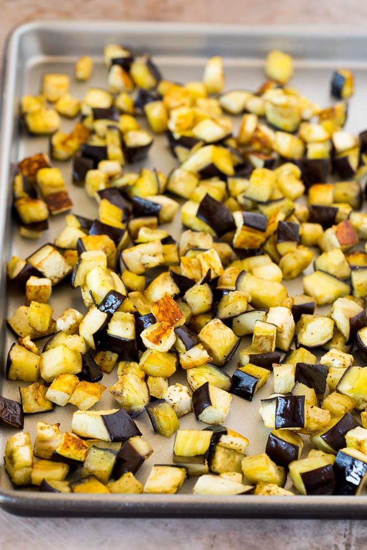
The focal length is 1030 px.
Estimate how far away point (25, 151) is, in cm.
68.4
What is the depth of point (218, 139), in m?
0.671
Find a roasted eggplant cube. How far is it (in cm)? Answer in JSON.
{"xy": [104, 424], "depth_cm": 51.2}
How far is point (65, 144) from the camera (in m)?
0.673
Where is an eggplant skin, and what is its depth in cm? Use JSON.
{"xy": [120, 425], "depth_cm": 51.6}
